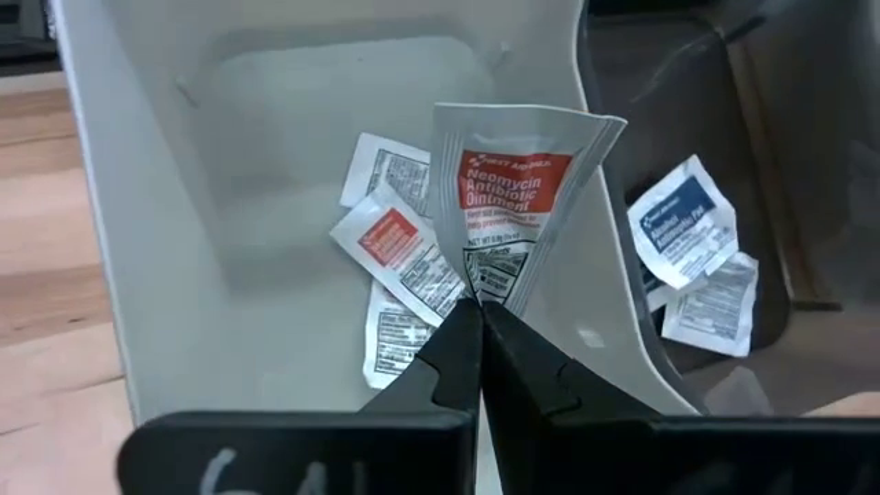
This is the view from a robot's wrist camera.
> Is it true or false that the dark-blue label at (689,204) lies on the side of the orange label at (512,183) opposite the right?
false
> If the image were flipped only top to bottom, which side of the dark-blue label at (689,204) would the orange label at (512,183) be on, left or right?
left
